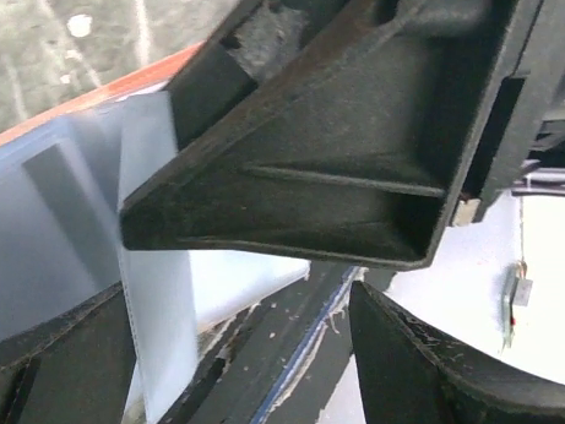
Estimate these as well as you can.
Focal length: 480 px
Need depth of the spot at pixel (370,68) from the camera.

0.106 meters

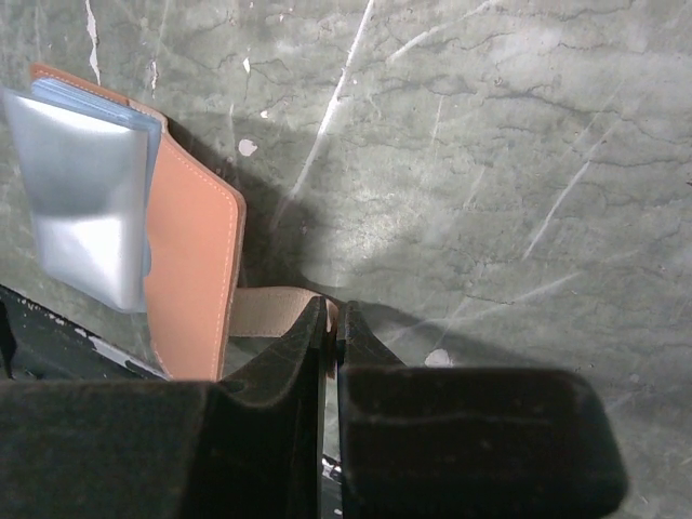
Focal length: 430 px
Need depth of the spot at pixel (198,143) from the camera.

0.172 meters

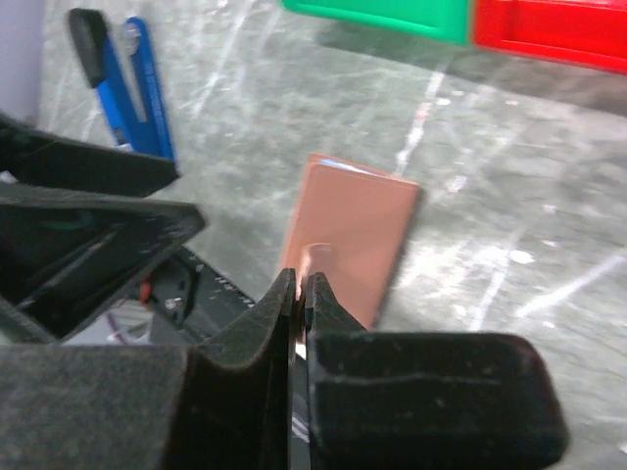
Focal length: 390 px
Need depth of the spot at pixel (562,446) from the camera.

0.030 meters

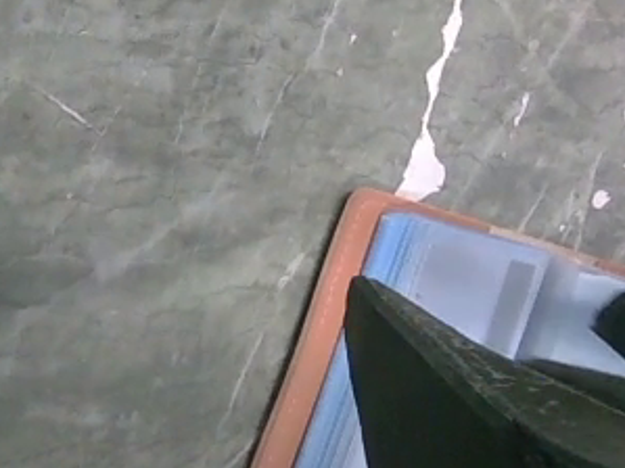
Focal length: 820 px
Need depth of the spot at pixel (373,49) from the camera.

0.218 meters

